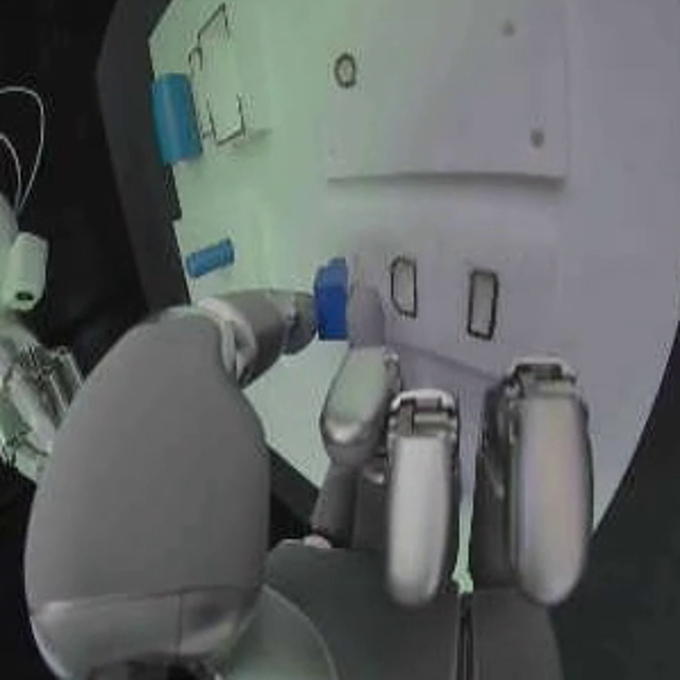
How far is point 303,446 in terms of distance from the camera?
28.5 cm

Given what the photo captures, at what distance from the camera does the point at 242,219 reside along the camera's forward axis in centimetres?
21.6

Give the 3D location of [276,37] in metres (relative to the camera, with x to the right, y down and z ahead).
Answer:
(-0.030, -0.135, 0.138)

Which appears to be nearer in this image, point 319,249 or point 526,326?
point 526,326

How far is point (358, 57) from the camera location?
0.12m

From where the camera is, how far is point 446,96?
9.9 centimetres

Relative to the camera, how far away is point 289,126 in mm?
158

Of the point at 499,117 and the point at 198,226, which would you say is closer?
the point at 499,117

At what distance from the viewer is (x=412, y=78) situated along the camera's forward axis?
10.5cm

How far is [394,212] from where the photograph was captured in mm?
135

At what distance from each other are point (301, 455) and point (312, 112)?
24.4 centimetres

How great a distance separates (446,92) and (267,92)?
0.11 m

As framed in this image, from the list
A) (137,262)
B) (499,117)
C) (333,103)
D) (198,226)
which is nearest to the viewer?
(499,117)

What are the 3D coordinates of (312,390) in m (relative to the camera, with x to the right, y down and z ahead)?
(-0.021, 0.031, 0.238)

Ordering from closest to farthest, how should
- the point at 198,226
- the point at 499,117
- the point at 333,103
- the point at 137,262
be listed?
the point at 499,117 → the point at 333,103 → the point at 198,226 → the point at 137,262

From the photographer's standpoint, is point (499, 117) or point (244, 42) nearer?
point (499, 117)

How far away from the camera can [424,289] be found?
0.448 feet

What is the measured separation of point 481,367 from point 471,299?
0.03 meters

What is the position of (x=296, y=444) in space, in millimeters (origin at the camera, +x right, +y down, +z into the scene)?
(-42, 83, 294)

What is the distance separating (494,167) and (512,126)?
14 mm

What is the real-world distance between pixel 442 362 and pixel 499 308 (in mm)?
40

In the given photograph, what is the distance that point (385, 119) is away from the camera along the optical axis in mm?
119

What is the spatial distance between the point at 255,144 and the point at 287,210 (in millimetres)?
44
